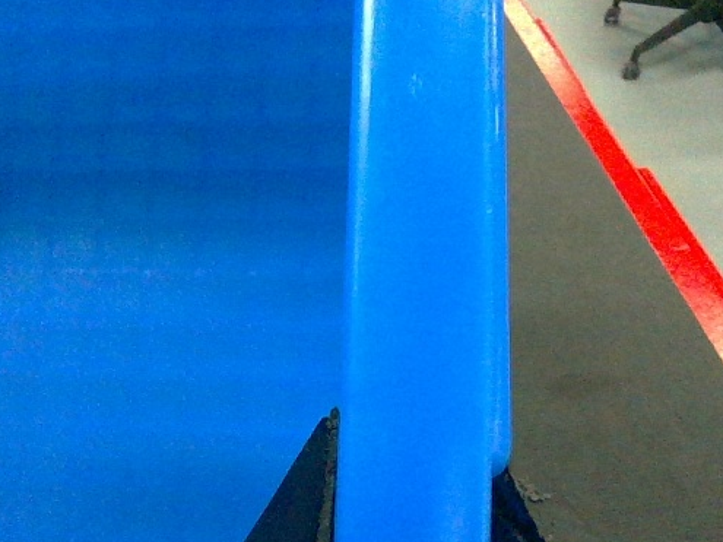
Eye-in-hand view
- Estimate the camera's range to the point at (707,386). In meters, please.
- 0.398 m
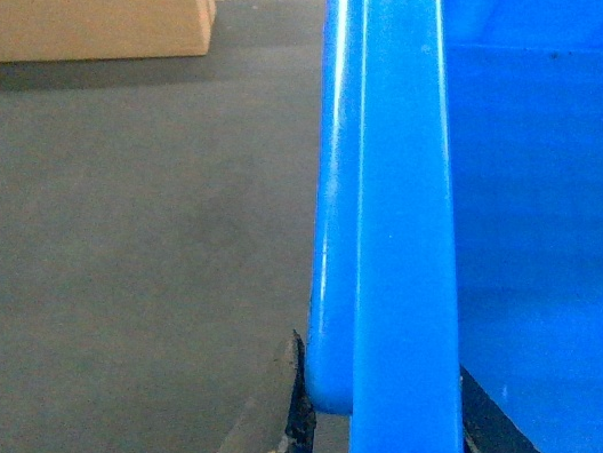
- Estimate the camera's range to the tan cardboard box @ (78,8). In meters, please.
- 0.738 m
